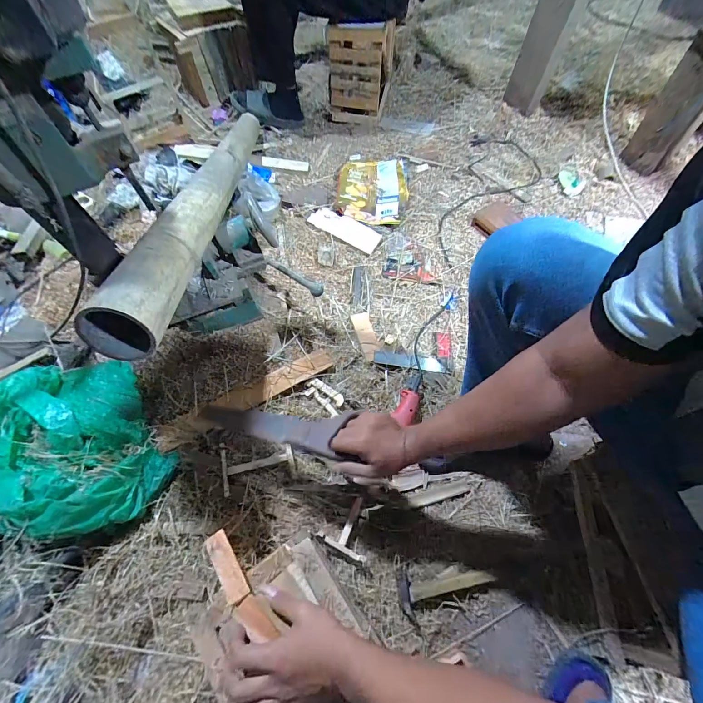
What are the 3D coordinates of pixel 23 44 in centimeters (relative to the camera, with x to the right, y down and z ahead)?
(-33.7, -31.6, 34.7)

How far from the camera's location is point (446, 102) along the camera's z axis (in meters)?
1.395

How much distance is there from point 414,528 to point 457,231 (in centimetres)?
85.6

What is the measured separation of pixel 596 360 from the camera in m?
0.341

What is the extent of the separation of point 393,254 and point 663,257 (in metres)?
0.808

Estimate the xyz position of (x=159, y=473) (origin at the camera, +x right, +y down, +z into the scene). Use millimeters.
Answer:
(-367, 232, 644)

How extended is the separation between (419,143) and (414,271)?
1.957 feet

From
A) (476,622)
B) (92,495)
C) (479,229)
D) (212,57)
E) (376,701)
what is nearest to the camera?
(376,701)

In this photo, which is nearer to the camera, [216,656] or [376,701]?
[376,701]

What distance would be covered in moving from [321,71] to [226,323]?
1374mm

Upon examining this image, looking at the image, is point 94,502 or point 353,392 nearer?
point 94,502

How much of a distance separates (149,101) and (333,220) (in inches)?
36.53

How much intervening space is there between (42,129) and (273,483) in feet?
2.136

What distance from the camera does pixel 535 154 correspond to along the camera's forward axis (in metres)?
1.223

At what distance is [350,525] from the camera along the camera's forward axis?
655 millimetres

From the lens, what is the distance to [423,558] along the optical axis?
65.5 cm

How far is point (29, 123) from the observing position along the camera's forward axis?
424mm

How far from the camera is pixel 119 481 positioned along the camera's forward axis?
58.3cm

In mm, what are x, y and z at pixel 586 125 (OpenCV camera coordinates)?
(863, -831, 1242)

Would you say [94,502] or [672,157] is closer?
[94,502]

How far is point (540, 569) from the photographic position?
2.147 feet

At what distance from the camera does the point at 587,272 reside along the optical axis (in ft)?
1.223

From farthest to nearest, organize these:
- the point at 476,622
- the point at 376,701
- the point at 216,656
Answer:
1. the point at 476,622
2. the point at 216,656
3. the point at 376,701
